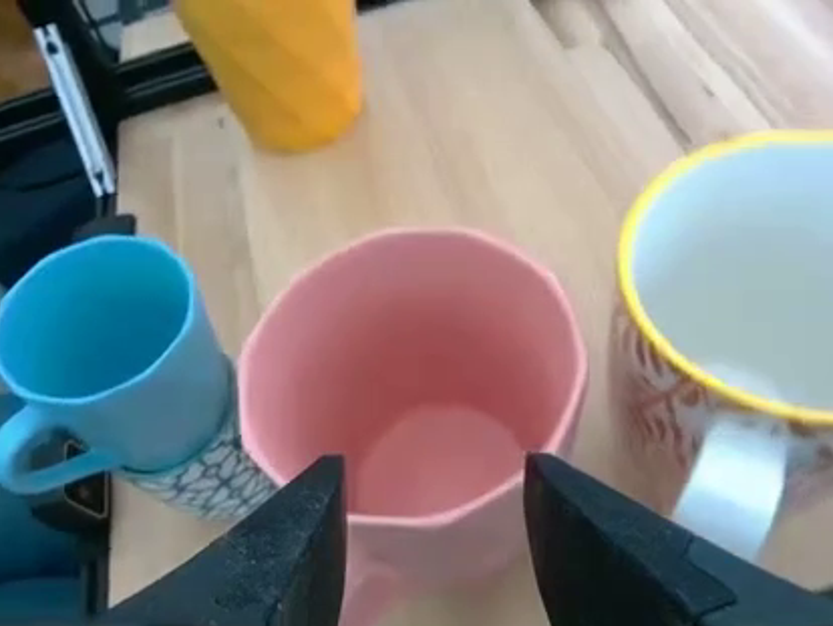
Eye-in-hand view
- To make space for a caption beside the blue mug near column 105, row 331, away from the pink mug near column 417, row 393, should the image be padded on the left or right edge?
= left
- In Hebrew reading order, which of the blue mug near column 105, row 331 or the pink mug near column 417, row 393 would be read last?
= the blue mug
